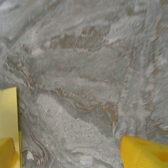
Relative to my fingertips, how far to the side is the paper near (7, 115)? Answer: Left 142 mm.
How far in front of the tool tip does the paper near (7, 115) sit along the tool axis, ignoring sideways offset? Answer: Roughly 219 mm.
